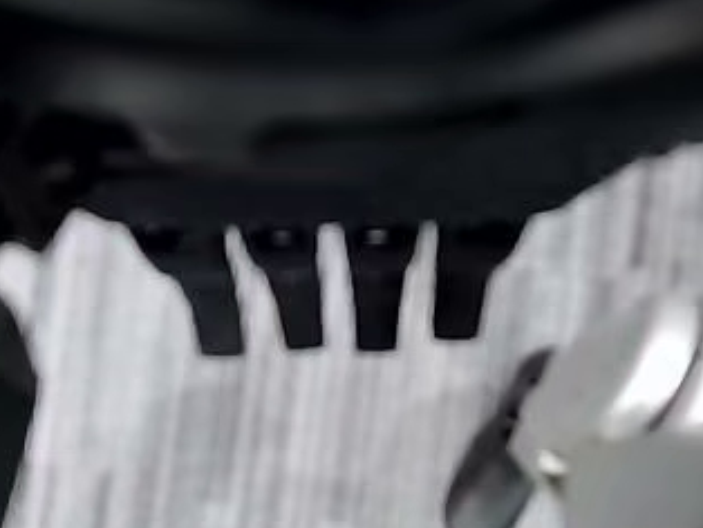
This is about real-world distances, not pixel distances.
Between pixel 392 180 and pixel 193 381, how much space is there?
568mm

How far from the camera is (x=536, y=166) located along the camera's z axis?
69 millimetres

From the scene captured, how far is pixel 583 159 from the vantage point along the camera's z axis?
0.07 m

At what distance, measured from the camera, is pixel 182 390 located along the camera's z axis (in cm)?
60.5

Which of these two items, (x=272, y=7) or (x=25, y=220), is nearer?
(x=272, y=7)

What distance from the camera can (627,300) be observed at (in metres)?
0.63

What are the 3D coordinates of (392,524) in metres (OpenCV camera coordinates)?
(0.037, 0.233, 0.578)

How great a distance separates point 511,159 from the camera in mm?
68

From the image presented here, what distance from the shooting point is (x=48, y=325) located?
24.62 inches

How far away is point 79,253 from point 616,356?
52.1cm

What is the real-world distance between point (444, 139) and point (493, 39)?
1.2 cm

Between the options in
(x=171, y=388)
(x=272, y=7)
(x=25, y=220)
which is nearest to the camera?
(x=272, y=7)

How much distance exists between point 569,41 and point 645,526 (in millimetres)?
128

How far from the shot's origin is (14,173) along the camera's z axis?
0.07 metres

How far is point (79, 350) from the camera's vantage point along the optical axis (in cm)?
61.8

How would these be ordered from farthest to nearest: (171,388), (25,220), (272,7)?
(171,388), (25,220), (272,7)

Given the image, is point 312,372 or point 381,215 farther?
point 312,372

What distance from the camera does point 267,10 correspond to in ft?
0.18

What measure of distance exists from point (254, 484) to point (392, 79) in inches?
22.78

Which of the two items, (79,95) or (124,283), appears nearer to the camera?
(79,95)

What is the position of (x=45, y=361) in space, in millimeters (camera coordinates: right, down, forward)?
(-281, 90, 618)

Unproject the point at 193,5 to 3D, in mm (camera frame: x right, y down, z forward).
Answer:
(-12, -19, 54)

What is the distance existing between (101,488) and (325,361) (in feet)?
0.77
